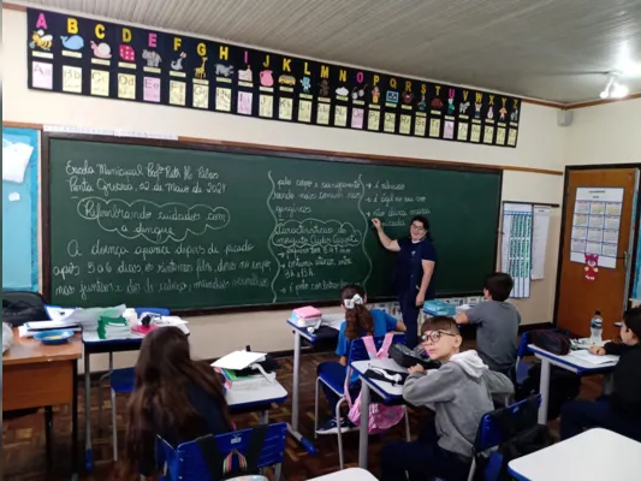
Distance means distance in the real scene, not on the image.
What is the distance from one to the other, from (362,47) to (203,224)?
6.06 feet

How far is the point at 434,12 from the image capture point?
9.98 ft

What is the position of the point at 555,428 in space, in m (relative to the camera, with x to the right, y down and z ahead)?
(1.57, 1.26, 3.29)

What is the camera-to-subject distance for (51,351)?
2270mm

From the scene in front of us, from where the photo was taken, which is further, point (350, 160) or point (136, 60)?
point (350, 160)

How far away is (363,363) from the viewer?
2536mm

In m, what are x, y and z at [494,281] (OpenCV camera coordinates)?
(1.11, 0.26, 3.12)

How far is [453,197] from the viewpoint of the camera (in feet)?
16.3

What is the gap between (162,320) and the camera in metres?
2.94

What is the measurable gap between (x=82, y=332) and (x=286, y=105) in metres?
2.41

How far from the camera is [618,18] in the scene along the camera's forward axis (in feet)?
9.86

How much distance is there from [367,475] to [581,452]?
74 centimetres

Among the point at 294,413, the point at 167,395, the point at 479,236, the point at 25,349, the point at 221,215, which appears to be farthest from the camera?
the point at 479,236

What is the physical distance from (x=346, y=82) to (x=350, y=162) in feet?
2.30

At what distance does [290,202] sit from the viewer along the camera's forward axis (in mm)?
4193

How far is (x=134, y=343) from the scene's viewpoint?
2630 mm

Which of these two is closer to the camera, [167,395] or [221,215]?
[167,395]

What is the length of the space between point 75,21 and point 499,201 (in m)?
4.17

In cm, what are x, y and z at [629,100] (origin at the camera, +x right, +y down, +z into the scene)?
(304, -138, 484)

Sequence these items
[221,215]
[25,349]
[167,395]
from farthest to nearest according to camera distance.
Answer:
[221,215] → [25,349] → [167,395]

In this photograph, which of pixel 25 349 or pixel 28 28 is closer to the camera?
pixel 25 349

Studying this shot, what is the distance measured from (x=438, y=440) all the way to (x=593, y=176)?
428 centimetres

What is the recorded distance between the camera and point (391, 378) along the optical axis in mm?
2305
